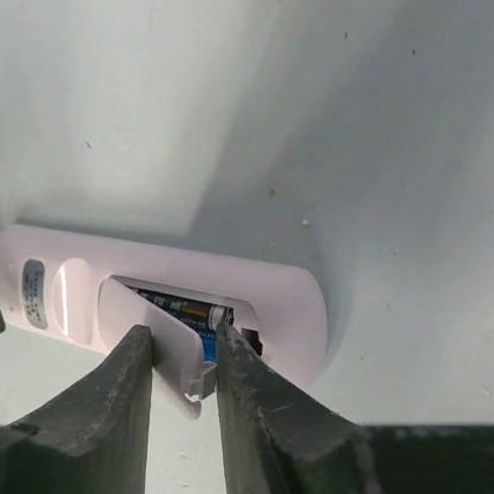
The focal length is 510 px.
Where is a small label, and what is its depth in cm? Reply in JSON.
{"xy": [33, 270], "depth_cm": 19.5}
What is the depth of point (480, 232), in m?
0.135
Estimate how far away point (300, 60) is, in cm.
15.0
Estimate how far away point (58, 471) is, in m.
0.045
